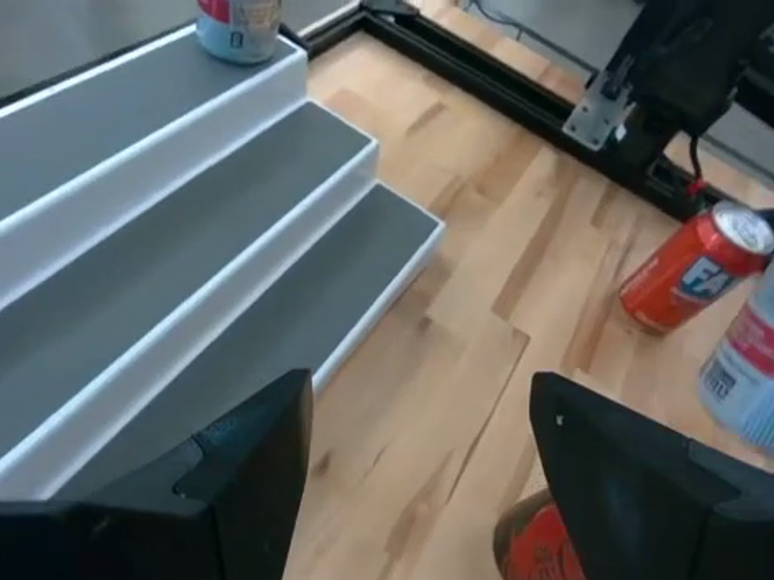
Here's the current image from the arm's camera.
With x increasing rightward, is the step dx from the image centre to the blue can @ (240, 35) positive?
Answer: no
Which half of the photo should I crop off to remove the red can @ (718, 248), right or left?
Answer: right
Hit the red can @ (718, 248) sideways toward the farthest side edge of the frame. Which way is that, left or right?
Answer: left
